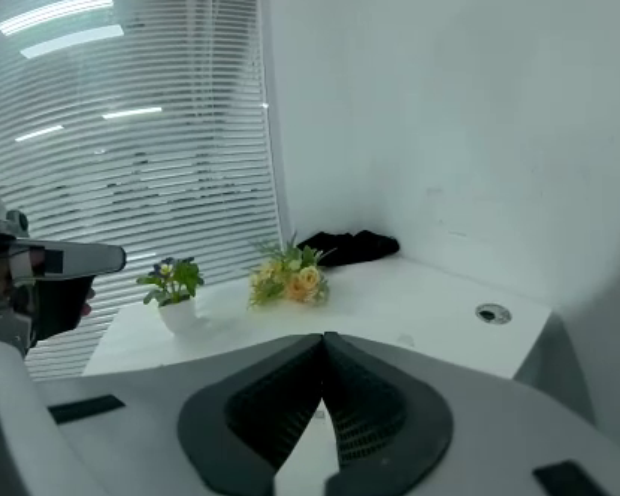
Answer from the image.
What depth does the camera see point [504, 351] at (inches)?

10.0 in

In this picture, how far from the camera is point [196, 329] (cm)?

42.8 cm

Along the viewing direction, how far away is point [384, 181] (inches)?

25.6 in

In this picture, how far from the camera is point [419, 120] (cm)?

47.3 cm

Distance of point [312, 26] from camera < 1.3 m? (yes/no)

Yes

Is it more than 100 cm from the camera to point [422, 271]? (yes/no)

No

